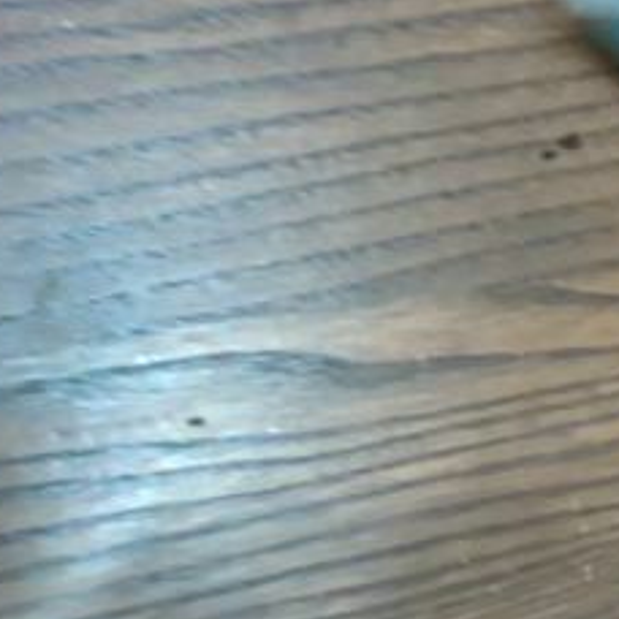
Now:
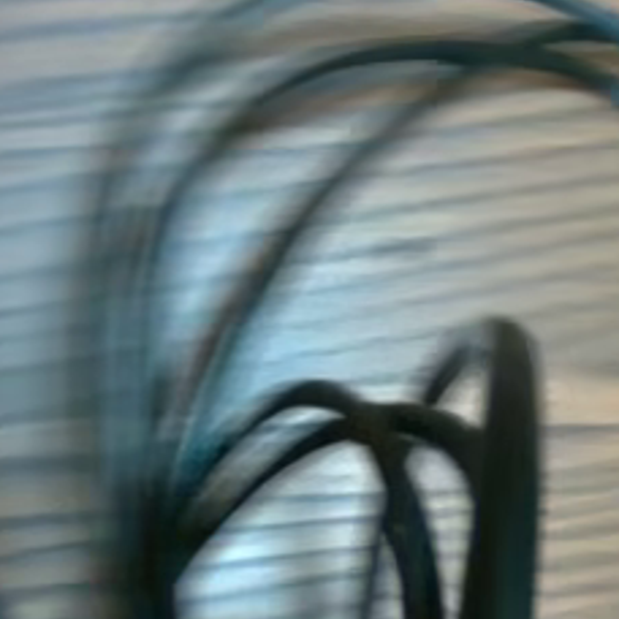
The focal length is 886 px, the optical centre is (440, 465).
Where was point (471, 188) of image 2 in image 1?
[353, 99]
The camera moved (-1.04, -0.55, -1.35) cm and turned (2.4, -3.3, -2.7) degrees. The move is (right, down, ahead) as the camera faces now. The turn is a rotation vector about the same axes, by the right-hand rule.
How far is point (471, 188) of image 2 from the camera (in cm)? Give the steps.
In image 1: (353, 99)
Lens distortion: small
Without the rotation = (353, 99) rotated by (-2.4, 3.3, 2.7) degrees = (421, 140)
Parallax in x = 421 − 471 = -50 px
Pixels from centre = 421 − 440 = -19 px
Depth = (focal length × move right − pixels from centre × move ahead) / parallax = (886 × (-1.04) − (-19) × (-1.35)) / (-50) = (-921.44 − 25.65) / (-50) = -947.09 / (-50) = 18.9 cm
